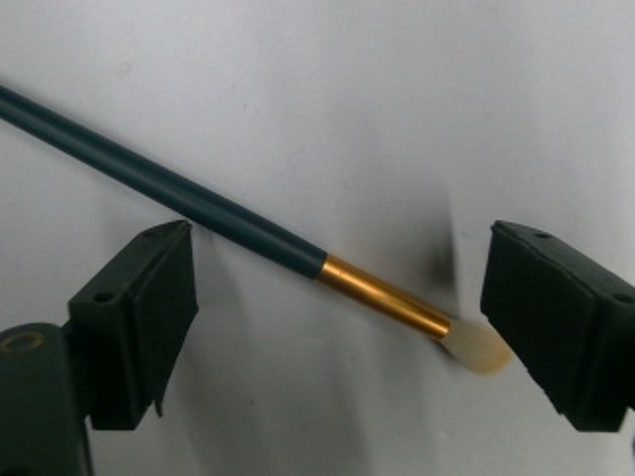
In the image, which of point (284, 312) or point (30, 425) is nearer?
point (30, 425)

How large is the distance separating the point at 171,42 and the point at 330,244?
59mm

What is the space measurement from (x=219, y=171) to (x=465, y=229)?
0.211 feet

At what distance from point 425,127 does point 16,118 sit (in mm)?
93

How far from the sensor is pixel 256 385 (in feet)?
0.372

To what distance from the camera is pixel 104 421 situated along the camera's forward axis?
64 millimetres

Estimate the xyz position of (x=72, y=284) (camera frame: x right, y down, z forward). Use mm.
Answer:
(-59, 11, 101)

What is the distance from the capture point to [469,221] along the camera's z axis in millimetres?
114

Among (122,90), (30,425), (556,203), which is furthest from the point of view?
(556,203)

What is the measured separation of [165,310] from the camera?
0.075 meters

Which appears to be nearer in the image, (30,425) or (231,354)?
(30,425)

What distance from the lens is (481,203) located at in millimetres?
113

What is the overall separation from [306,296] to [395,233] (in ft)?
0.092

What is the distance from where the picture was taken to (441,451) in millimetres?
126

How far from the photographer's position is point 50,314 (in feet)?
0.333

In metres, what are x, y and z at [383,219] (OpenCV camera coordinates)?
(0.017, -0.005, 0.110)

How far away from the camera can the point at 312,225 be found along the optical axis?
0.107 metres
